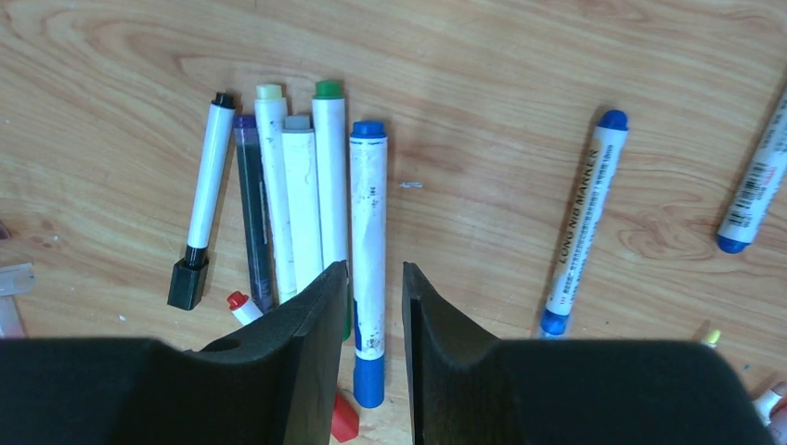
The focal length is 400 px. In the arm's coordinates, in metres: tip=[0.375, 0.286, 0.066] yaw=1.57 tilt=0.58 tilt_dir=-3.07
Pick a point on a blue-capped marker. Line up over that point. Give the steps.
Blue-capped marker: at (368, 213)
Going straight down, the gripper lands at: (379, 246)
Gap right in the image ~ -0.004 m
Gap up in the image ~ 0.016 m
Image right, in the arm's axes = (cos(yaw), sin(yaw)) = (cos(1.57), sin(1.57)) = (0.001, 1.000)
Image up, in the arm's axes = (-sin(yaw), cos(yaw)) = (-1.000, 0.001)
Move = gap right * image right + gap up * image up = -0.004 * (0.001, 1.000) + 0.016 * (-1.000, 0.001) = (-0.016, -0.004) m
New position = tip + move = (0.375, 0.286) + (-0.016, -0.004) = (0.359, 0.282) m
Length of the move = sqrt((-0.016)**2 + (-0.004)**2) = 0.016 m
Lined up to begin with (within 0.02 m)? 0.016 < 0.02, so yes
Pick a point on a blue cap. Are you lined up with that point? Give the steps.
Blue cap: at (368, 382)
Going straight down, the gripper lands at: (379, 246)
Gap right in the image ~ -0.006 m
Gap up in the image ~ -0.075 m
Image right, in the arm's axes = (cos(yaw), sin(yaw)) = (cos(1.57), sin(1.57)) = (0.001, 1.000)
Image up, in the arm's axes = (-sin(yaw), cos(yaw)) = (-1.000, 0.001)
Move = gap right * image right + gap up * image up = -0.006 * (0.001, 1.000) + (-0.075) * (-1.000, 0.001) = (0.075, -0.006) m
New position = tip + move = (0.375, 0.286) + (0.075, -0.006) = (0.450, 0.280) m
Length of the move = sqrt(0.075**2 + (-0.006)**2) = 0.075 m
Lined up (within 0.02 m)? 0.075 >= 0.02, so no
